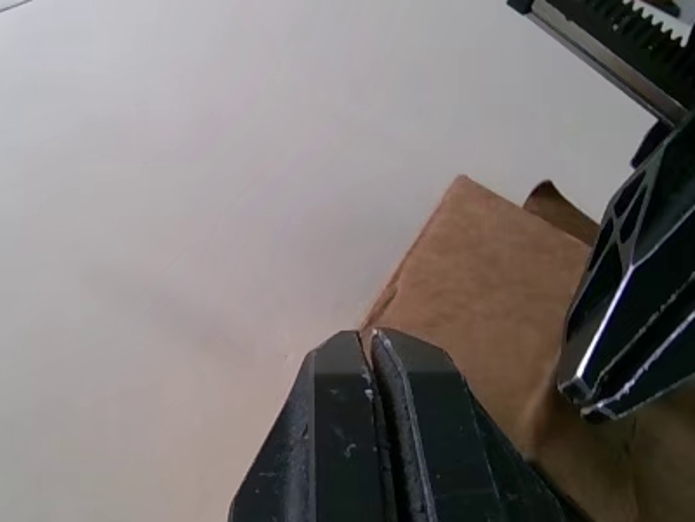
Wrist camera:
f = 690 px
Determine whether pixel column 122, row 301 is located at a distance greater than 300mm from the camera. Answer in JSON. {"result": false}
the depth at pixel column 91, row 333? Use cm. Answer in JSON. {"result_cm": 15.7}
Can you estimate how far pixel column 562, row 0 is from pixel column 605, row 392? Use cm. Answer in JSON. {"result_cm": 9.0}
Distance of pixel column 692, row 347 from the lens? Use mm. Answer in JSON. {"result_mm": 97}
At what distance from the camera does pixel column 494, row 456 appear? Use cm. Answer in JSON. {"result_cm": 6.7}
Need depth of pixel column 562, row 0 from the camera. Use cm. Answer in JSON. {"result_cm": 15.0}
